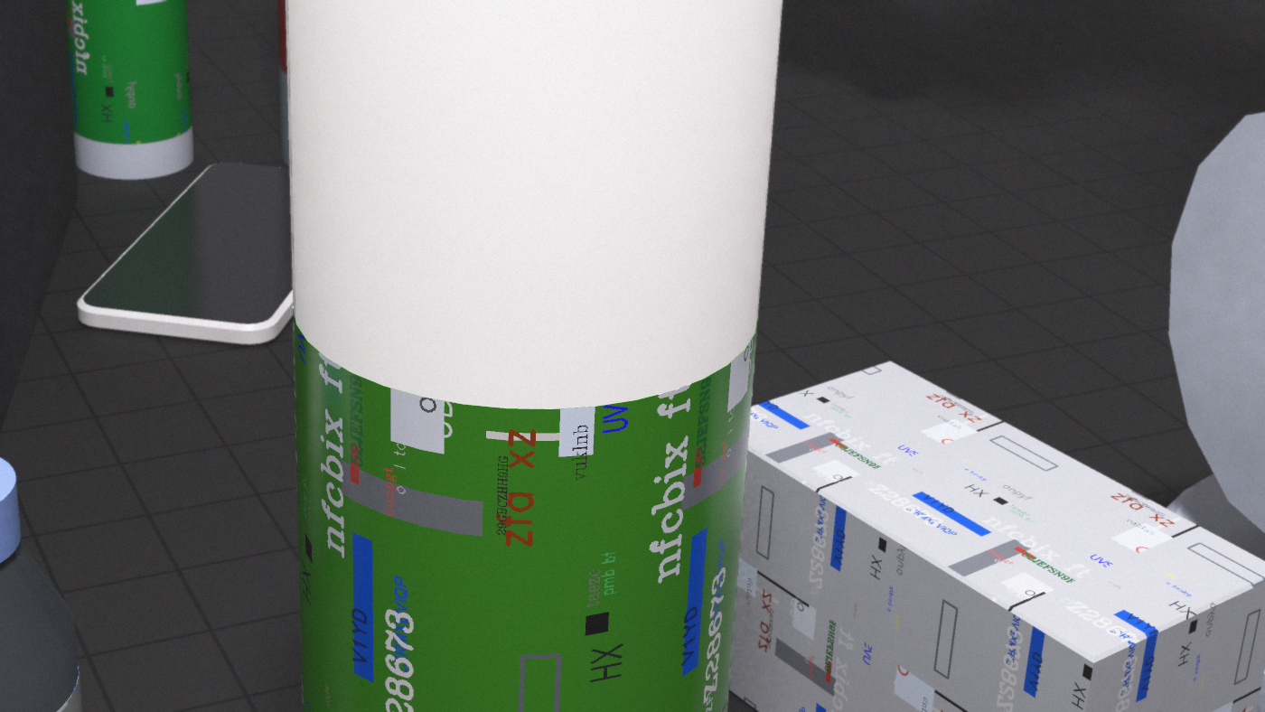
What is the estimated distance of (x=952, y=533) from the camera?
0.506 m

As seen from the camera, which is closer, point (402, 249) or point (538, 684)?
point (402, 249)

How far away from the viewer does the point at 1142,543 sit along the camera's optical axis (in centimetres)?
50.6

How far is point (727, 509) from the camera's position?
1.350 ft

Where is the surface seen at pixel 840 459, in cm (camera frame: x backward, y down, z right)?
(-53.6, 2.6, 5.1)

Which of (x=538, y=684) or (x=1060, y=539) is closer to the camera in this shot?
(x=538, y=684)

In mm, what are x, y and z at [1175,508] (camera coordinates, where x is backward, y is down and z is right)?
(-601, 42, 150)

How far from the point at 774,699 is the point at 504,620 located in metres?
0.178

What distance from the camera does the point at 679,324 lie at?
378mm

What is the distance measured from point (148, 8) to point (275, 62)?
0.168 metres

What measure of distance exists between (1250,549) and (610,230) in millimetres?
285

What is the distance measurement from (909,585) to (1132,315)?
12.93 inches

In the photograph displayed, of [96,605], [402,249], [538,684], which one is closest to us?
[402,249]

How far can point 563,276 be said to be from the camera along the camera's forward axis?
36.4cm

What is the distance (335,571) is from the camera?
406mm

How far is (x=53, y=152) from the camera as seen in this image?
2.605 ft

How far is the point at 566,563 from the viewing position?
38.9cm
